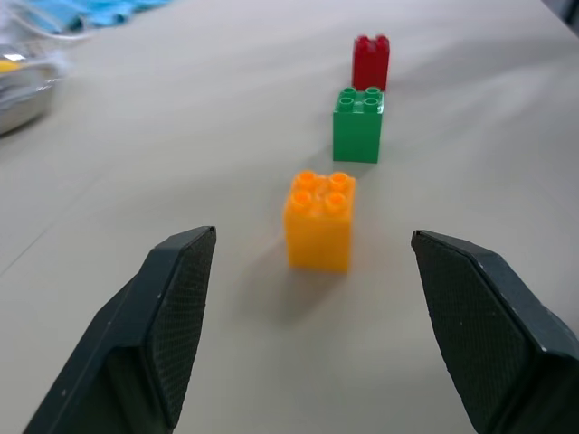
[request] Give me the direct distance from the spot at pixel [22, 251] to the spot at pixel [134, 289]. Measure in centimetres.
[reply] 21.6 centimetres.
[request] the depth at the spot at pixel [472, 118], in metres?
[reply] 0.264 metres.
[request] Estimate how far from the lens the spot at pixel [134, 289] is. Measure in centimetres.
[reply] 6.7 centimetres.
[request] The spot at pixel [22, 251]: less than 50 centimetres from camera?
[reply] Yes.
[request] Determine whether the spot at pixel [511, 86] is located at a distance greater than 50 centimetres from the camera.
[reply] No.
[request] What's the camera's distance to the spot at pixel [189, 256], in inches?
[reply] 3.1 inches.
